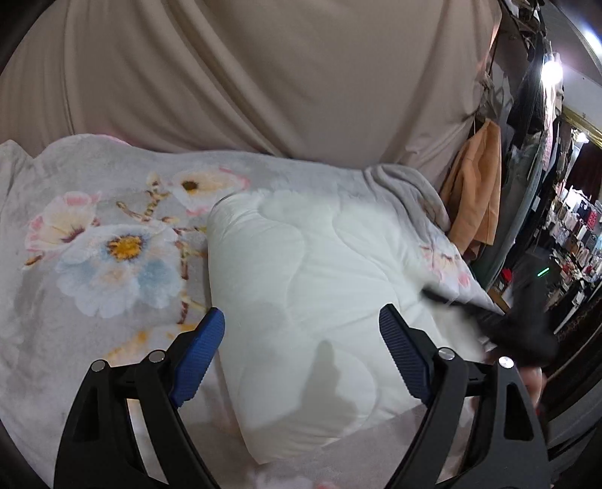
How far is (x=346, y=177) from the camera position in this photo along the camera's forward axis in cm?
69.5

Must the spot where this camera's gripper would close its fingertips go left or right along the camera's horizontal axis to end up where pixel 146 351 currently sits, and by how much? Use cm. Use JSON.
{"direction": "left", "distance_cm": 17.2}

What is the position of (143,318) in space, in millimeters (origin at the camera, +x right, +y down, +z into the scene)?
(-193, 91, 227)

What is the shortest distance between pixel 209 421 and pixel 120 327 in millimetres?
152

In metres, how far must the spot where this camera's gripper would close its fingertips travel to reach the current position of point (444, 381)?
0.09

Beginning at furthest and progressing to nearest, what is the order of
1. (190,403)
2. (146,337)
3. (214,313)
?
(146,337)
(190,403)
(214,313)

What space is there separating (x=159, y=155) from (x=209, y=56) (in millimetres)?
277

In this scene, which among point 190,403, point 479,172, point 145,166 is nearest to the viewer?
point 190,403

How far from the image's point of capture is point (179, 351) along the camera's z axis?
73 mm

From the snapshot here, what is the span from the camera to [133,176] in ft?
1.33

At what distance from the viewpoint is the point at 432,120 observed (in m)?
0.62

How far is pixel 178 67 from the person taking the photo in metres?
0.34

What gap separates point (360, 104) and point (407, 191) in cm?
30.7

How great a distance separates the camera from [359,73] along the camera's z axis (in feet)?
1.58

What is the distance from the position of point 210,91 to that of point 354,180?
0.49 meters

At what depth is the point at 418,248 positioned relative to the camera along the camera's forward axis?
582mm

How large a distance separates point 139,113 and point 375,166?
737mm

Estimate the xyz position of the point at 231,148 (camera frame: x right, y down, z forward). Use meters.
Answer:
(-0.185, -0.265, 0.574)

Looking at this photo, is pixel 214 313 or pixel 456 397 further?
pixel 214 313

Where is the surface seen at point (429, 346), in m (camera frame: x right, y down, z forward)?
(0.051, 0.040, 0.074)

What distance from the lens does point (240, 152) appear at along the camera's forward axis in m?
0.57

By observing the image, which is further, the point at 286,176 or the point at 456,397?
the point at 286,176

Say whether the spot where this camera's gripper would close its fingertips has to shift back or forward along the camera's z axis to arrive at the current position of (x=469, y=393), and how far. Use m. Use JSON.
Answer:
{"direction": "back", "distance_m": 0.076}

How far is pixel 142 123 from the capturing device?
16.54 inches

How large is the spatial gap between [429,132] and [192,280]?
0.82 metres

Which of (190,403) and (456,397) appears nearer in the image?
(456,397)

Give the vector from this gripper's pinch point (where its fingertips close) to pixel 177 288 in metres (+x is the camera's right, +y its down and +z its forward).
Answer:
(-0.168, 0.025, 0.150)
